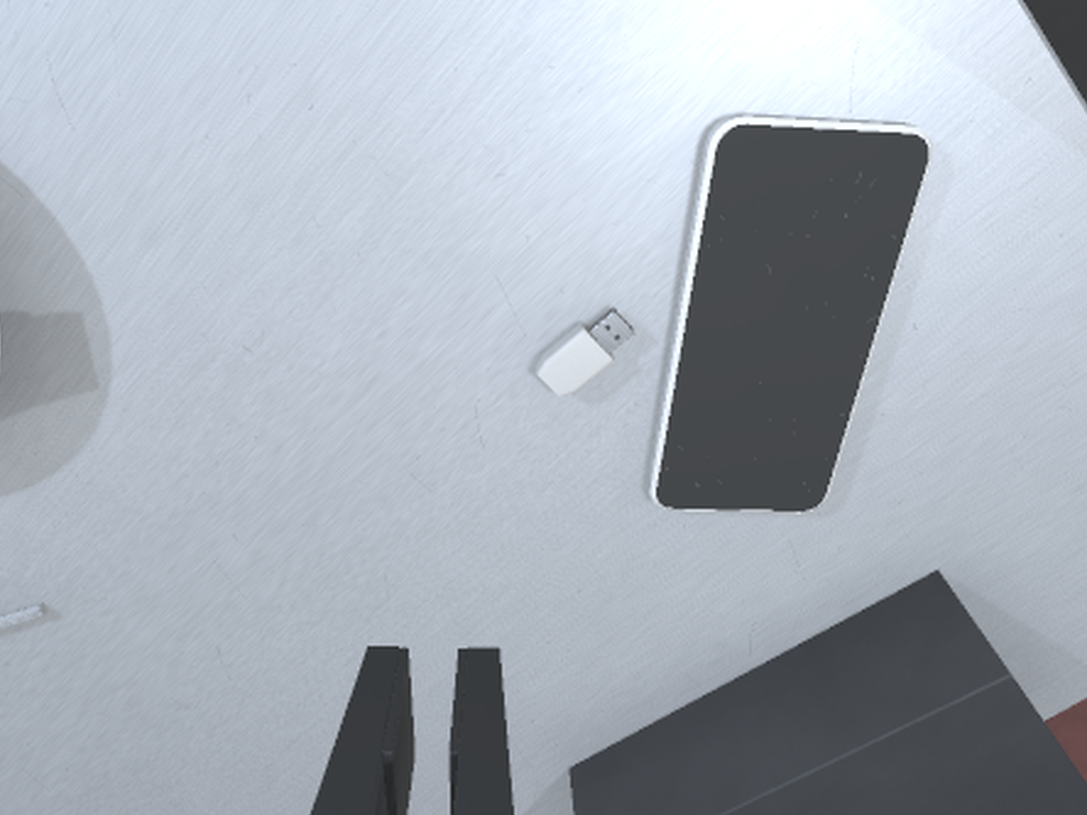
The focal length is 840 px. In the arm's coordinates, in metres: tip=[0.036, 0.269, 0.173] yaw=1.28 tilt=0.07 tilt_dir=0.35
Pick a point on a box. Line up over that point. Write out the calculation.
Box: pixel (826, 786)
Where the gripper would land: (462, 225)
Error right in the image ≈ 0.154 m
Error up in the image ≈ -0.224 m
Image right, in the arm's axes = (cos(yaw), sin(yaw)) = (cos(1.28), sin(1.28)) = (0.287, 0.958)
Image up, in the arm's axes = (-sin(yaw), cos(yaw)) = (-0.958, 0.287)
Move = error right * image right + error up * image up = 0.154 * (0.287, 0.958) + (-0.224) * (-0.958, 0.287) = (0.259, 0.083) m
Goal = tip + move = (0.036, 0.269) + (0.259, 0.083) = (0.295, 0.352) m
Distance to move = sqrt(0.259^2 + 0.083^2) = 0.272 m
Already lined up (within 0.02 m)? 0.272 >= 0.02, so no
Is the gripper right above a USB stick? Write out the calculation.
USB stick: pixel (583, 353)
Where the gripper would land: (462, 225)
Error right in the image ≈ 0.044 m
Error up in the image ≈ -0.044 m
Image right, in the arm's axes = (cos(yaw), sin(yaw)) = (cos(1.28), sin(1.28)) = (0.287, 0.958)
Image up, in the arm's axes = (-sin(yaw), cos(yaw)) = (-0.958, 0.287)
Move = error right * image right + error up * image up = 0.044 * (0.287, 0.958) + (-0.044) * (-0.958, 0.287) = (0.055, 0.030) m
Goal = tip + move = (0.036, 0.269) + (0.055, 0.030) = (0.091, 0.299) m
Distance to move = sqrt(0.055^2 + 0.030^2) = 0.063 m
Lined up (within 0.02 m)? 0.063 >= 0.02, so no
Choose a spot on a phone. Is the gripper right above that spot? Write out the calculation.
Phone: pixel (782, 307)
Where the gripper would land: (462, 225)
Error right in the image ≈ 0.114 m
Error up in the image ≈ -0.026 m
Image right, in the arm's axes = (cos(yaw), sin(yaw)) = (cos(1.28), sin(1.28)) = (0.287, 0.958)
Image up, in the arm's axes = (-sin(yaw), cos(yaw)) = (-0.958, 0.287)
Move = error right * image right + error up * image up = 0.114 * (0.287, 0.958) + (-0.026) * (-0.958, 0.287) = (0.058, 0.102) m
Goal = tip + move = (0.036, 0.269) + (0.058, 0.102) = (0.094, 0.371) m
Distance to move = sqrt(0.058^2 + 0.102^2) = 0.117 m
Lined up (within 0.02 m)? 0.117 >= 0.02, so no
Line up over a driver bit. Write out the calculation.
Driver bit: pixel (3, 622)
Where the gripper would land: (462, 225)
Error right in the image ≈ -0.202 m
Error up in the image ≈ -0.177 m
Image right, in the arm's axes = (cos(yaw), sin(yaw)) = (cos(1.28), sin(1.28)) = (0.287, 0.958)
Image up, in the arm's axes = (-sin(yaw), cos(yaw)) = (-0.958, 0.287)
Move = error right * image right + error up * image up = -0.202 * (0.287, 0.958) + (-0.177) * (-0.958, 0.287) = (0.112, -0.244) m
Goal = tip + move = (0.036, 0.269) + (0.112, -0.244) = (0.148, 0.025) m
Distance to move = sqrt(0.112^2 + (-0.244)^2) = 0.268 m
Already lined up (within 0.02 m)? 0.268 >= 0.02, so no
